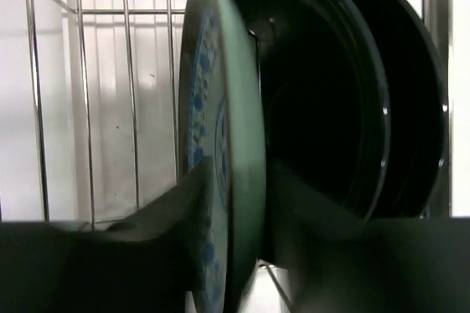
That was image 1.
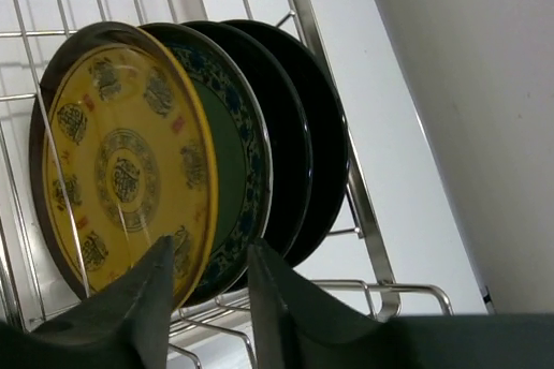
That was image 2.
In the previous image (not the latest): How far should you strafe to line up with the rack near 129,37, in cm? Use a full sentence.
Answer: Seen from the wrist camera, the rack near 129,37 is offset from the fingertips by 7.8cm to the left.
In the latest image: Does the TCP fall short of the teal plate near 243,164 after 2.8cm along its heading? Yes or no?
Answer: Yes
